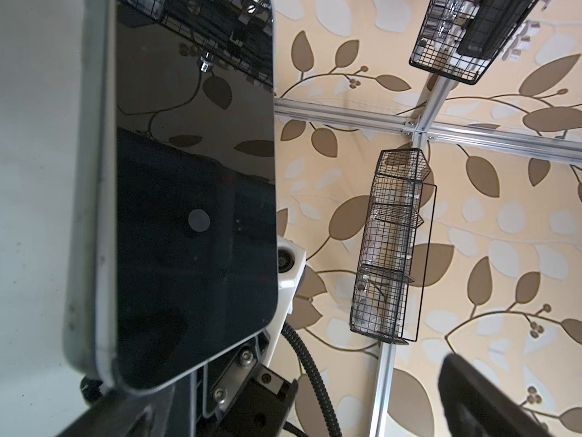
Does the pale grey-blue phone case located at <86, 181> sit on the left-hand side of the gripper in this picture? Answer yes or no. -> yes
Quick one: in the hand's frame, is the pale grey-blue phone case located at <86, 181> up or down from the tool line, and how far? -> up 65 millimetres
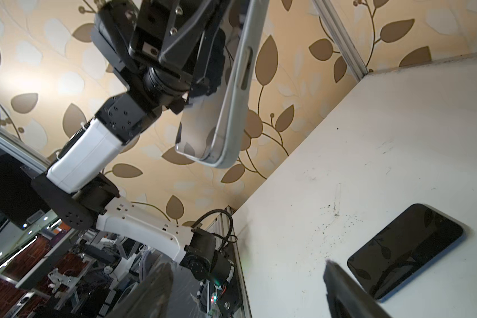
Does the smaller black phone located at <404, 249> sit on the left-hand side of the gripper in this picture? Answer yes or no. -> no
